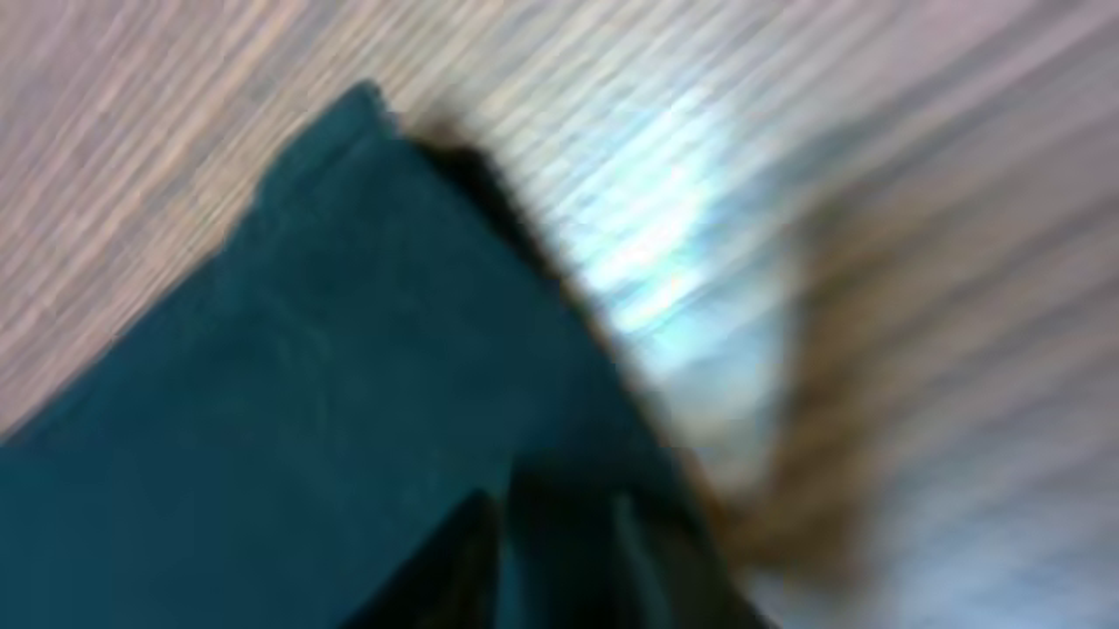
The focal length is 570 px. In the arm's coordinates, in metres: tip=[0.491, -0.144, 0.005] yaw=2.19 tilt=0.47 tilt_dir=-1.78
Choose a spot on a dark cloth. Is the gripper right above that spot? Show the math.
Dark cloth: pixel (368, 367)
Going straight down, the gripper lands at: (564, 505)
Error right in the picture ≈ -0.042 m
Error up in the picture ≈ 0.022 m
Picture right, in the arm's axes = (cos(yaw), sin(yaw)) = (cos(2.19), sin(2.19)) = (-0.580, 0.814)
Picture up, in the arm's axes = (-sin(yaw), cos(yaw)) = (-0.814, -0.580)
Move = error right × picture right + error up × picture up = -0.042 × (-0.580, 0.814) + 0.022 × (-0.814, -0.580) = (0.006, -0.047) m
Target = tip + move = (0.491, -0.144) + (0.006, -0.047) = (0.497, -0.191) m
Length of the move = √(0.006² + (-0.047)²) = 0.047 m
Lined up (within 0.02 m)? 0.047 ≥ 0.02, so no
